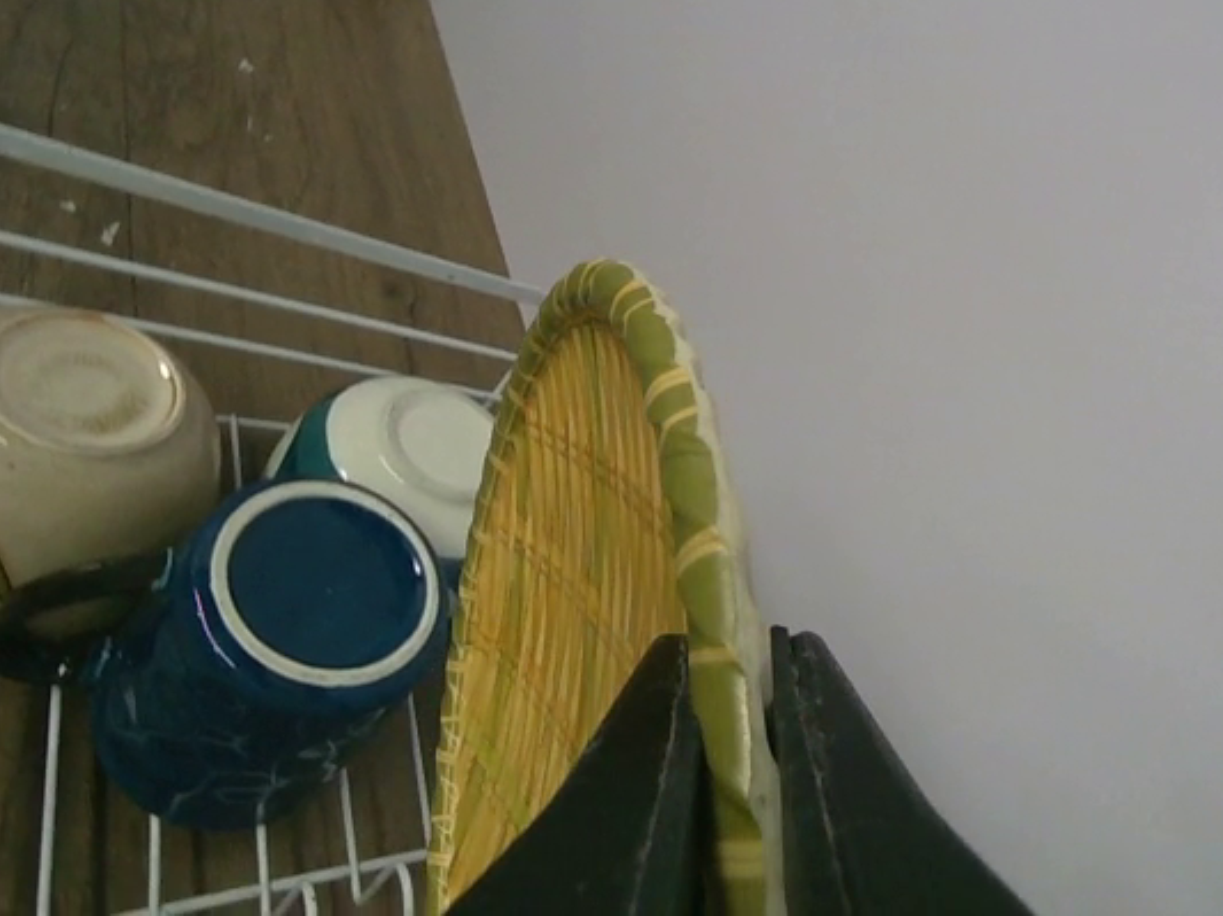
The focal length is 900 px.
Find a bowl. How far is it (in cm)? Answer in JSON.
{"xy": [106, 439], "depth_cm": 27.8}
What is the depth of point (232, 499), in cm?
27.4
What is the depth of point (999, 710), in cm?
33.7
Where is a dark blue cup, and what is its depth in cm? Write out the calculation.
Location: (294, 618)
Opposite edges: (172, 551), (350, 749)
Apparent size = √((350 - 172)² + (749 - 551)²) = 266 px
Real size ≈ 7.9 cm
Depth = focal length × real size / apparent size = 900 × 7.9 / 266 = 26.7 cm
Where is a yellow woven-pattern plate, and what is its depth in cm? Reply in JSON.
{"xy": [604, 536], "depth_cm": 14.7}
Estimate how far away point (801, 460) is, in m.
0.42
